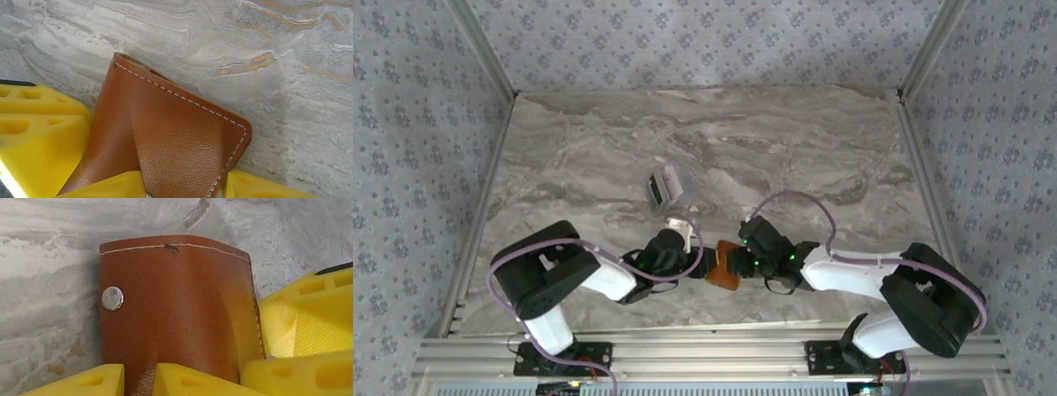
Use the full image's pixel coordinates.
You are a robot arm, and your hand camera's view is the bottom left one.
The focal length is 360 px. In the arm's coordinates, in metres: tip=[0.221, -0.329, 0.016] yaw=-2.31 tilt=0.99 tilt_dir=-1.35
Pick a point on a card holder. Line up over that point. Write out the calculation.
Card holder: at (179, 301)
Spot straight below the gripper: (141, 382)
Error right in the image ≈ 0.006 m
Error up in the image ≈ 0.020 m
Image right, in the arm's axes = (cos(yaw), sin(yaw)) = (cos(-2.31), sin(-2.31)) = (-0.674, -0.739)
Image up, in the arm's axes = (-sin(yaw), cos(yaw)) = (0.739, -0.674)
Move = error right × image right + error up × image up = 0.006 × (-0.674, -0.739) + 0.020 × (0.739, -0.674) = (0.011, -0.018) m
New position = tip + move = (0.221, -0.329) + (0.011, -0.018) = (0.232, -0.347) m
Distance to move = √(0.011² + (-0.018)²) = 0.021 m
Lined up before the move (within 0.02 m)? 0.021 ≥ 0.02, so no
